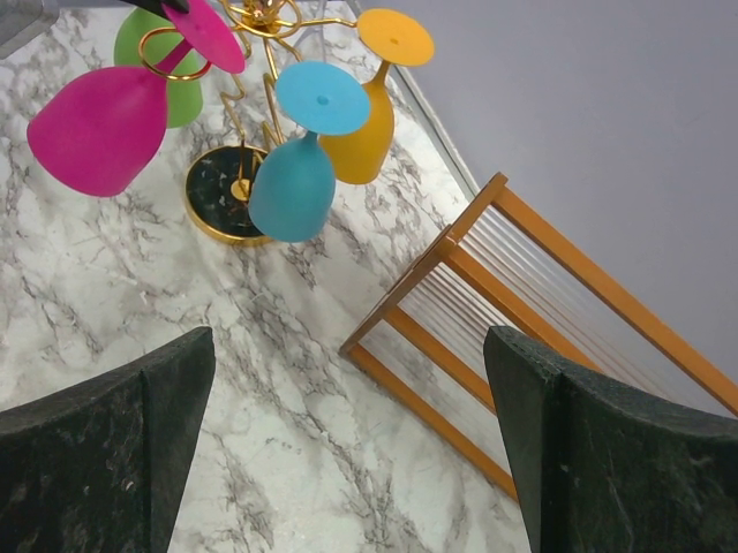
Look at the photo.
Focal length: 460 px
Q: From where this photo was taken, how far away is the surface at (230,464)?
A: Around 50 cm.
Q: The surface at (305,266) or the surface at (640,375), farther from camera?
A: The surface at (305,266).
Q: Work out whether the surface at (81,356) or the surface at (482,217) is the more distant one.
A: The surface at (81,356).
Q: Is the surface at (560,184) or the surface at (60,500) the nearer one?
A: The surface at (60,500).
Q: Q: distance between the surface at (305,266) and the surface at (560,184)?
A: Around 40 cm.
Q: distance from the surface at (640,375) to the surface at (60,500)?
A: Around 40 cm.
